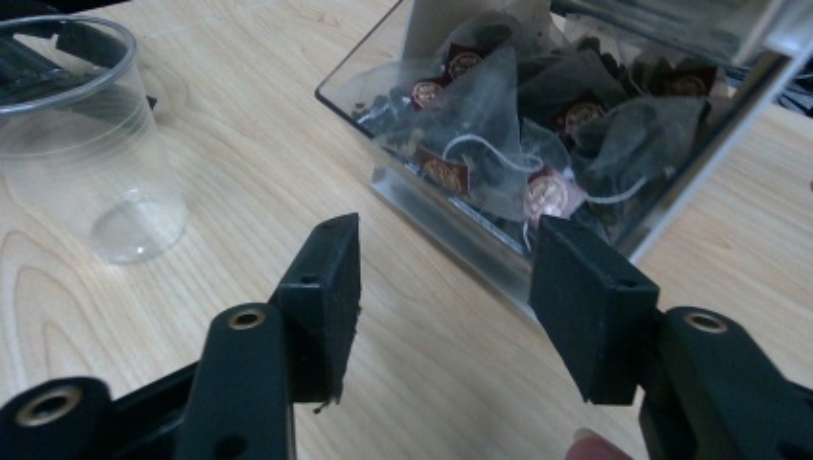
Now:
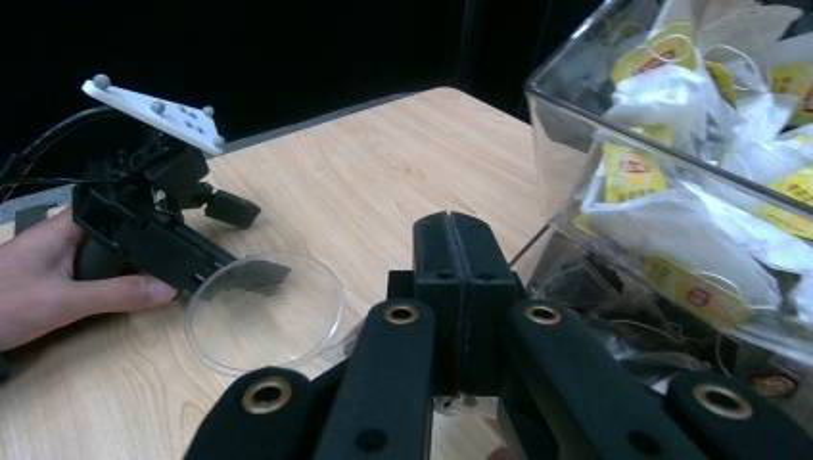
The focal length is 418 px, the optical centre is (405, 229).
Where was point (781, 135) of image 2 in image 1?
out of view
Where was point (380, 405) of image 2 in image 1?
on the gripper
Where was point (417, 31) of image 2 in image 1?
out of view
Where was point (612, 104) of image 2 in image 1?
out of view
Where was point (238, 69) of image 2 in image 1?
out of view
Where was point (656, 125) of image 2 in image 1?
out of view
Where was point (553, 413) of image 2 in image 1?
on the gripper
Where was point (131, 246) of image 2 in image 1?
out of view
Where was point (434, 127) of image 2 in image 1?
out of view
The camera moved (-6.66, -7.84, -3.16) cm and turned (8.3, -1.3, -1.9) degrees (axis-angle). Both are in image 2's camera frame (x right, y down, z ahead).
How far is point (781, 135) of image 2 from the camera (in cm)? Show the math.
Same point in image 1: out of view, so can't triangulate
Estimated depth ≈ 18.2 cm
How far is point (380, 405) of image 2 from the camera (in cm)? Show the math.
Same point in image 1: it moves with the camera, so can't triangulate
Estimated depth ≈ 5.3 cm
